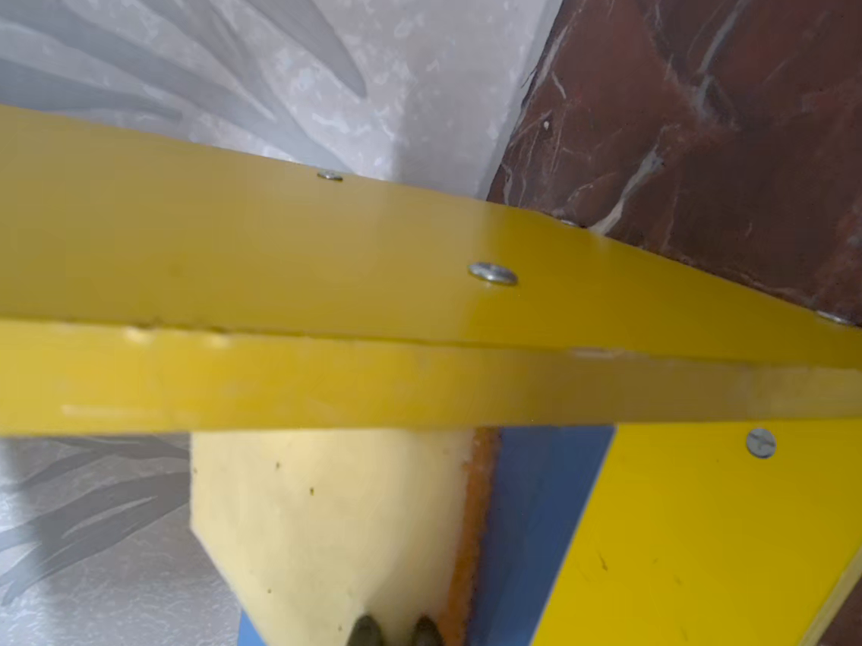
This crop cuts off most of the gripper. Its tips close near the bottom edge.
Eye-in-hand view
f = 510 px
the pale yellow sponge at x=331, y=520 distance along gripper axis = 1.2 centimetres
